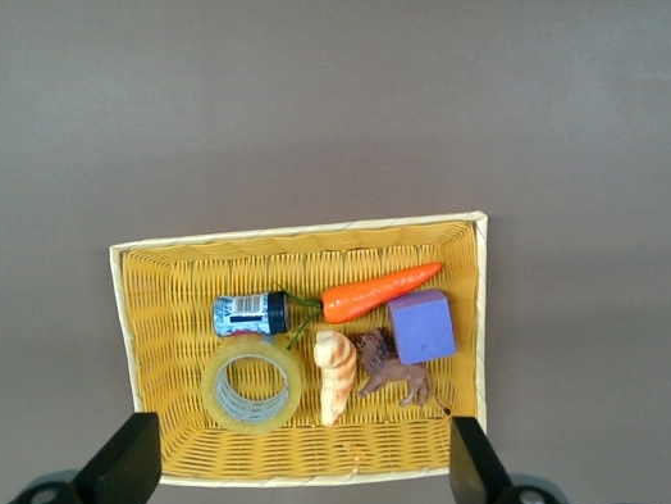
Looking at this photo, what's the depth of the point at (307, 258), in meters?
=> 0.571 meters.
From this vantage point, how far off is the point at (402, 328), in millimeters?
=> 526 millimeters.
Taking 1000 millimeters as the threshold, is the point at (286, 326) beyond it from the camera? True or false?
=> False.
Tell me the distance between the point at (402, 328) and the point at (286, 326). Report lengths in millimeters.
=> 128 millimeters.
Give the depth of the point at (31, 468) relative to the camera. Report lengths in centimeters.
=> 62.6 centimeters.
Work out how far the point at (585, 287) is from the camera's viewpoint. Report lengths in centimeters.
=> 57.1 centimeters.
